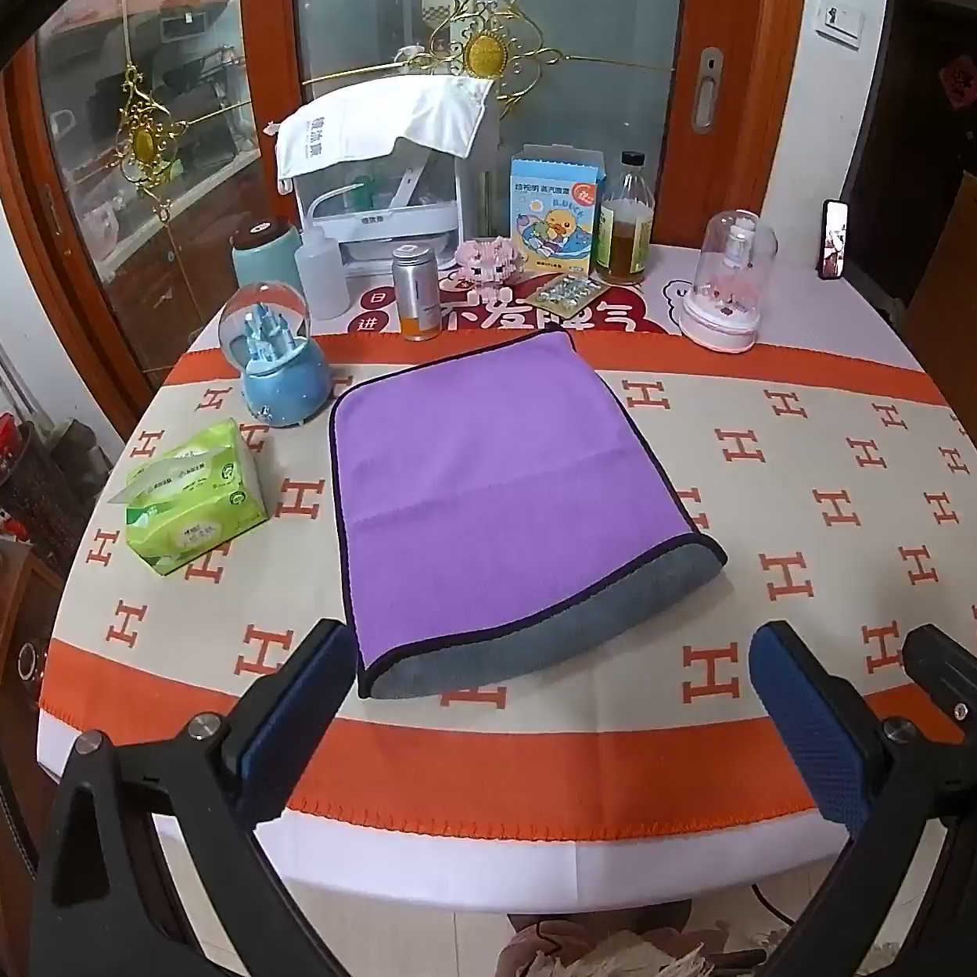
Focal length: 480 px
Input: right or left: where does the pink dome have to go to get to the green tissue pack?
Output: left
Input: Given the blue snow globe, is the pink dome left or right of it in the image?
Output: right
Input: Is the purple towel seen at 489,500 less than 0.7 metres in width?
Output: yes
